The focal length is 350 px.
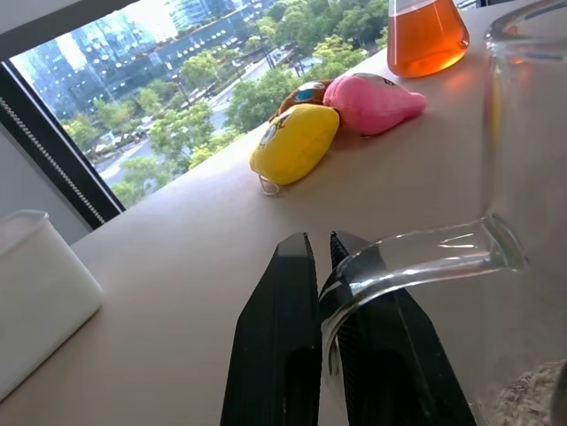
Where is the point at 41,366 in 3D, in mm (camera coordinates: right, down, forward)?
(-190, 119, 269)

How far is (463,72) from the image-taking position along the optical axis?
1.295ft

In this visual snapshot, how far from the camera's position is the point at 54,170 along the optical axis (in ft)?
2.025

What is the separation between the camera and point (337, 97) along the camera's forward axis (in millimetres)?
349

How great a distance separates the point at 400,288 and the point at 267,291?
2.6cm

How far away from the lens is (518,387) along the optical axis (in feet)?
0.392

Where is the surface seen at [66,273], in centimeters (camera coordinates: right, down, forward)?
(-17.4, 4.8, 27.5)

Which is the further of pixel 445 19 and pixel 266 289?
pixel 445 19

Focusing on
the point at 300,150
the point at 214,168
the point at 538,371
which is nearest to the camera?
the point at 538,371

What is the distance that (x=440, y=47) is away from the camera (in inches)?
15.44

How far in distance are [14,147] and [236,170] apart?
1.380ft

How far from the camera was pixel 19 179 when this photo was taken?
583 millimetres

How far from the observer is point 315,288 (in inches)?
2.75

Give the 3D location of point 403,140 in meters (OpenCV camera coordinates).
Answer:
(0.109, -0.067, 0.326)

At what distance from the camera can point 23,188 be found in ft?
1.928

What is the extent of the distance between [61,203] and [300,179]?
0.521m

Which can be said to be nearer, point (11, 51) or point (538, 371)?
point (538, 371)

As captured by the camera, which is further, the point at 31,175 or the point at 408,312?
the point at 31,175

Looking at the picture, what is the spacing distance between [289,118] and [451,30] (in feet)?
0.708

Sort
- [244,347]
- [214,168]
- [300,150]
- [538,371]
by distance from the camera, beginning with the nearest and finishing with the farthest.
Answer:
[244,347], [538,371], [300,150], [214,168]

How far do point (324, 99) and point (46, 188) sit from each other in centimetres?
53.0

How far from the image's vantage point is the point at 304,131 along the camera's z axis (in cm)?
33.1

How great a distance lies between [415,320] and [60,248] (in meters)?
0.287
